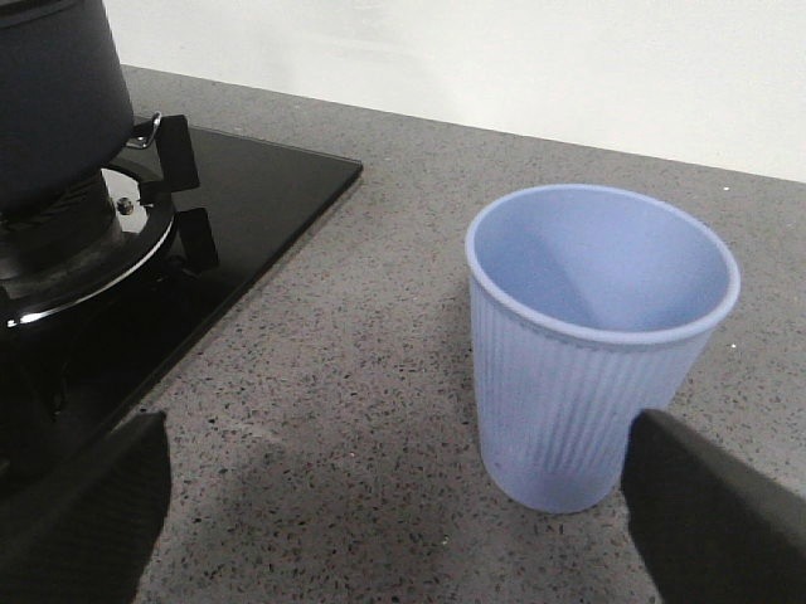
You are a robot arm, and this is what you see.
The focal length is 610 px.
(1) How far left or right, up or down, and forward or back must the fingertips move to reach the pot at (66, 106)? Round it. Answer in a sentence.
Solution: From the current fingertip position, the pot is reached by moving 16 centimeters left, 5 centimeters up and 20 centimeters forward.
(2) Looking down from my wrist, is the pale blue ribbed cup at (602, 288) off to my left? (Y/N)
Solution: N
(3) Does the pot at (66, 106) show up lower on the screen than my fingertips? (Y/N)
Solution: N.
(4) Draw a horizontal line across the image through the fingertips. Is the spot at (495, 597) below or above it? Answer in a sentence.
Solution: In the image, the spot at (495, 597) is below the fingertips.
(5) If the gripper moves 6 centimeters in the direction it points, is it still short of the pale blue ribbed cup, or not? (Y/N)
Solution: Y
